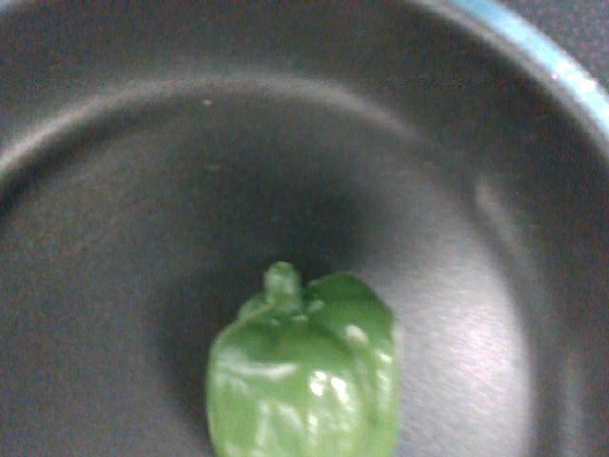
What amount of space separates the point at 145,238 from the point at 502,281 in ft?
0.33

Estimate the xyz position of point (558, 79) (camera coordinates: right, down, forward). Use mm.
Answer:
(55, -33, 128)

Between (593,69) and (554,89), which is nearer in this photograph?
(554,89)

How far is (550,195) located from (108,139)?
12.0 cm

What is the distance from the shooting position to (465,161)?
156 millimetres

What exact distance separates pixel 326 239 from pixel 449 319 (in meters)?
0.04

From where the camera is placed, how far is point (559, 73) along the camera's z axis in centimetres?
12.7

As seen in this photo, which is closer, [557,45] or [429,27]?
[429,27]

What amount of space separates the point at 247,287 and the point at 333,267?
25mm

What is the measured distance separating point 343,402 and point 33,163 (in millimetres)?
109

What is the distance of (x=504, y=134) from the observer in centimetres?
14.4

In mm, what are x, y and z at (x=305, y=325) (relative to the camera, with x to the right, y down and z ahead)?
(0, 21, 129)

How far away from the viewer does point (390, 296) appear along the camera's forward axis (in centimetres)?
16.5

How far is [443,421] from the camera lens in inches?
6.51

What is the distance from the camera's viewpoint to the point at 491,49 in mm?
130

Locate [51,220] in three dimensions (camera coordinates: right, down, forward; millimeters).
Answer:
(-72, -3, 166)

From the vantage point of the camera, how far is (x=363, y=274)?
16.5 centimetres

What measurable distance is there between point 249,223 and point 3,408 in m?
0.09

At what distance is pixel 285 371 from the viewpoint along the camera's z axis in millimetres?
122

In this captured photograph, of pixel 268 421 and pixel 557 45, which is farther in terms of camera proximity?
pixel 557 45

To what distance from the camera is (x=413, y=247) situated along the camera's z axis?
0.16m
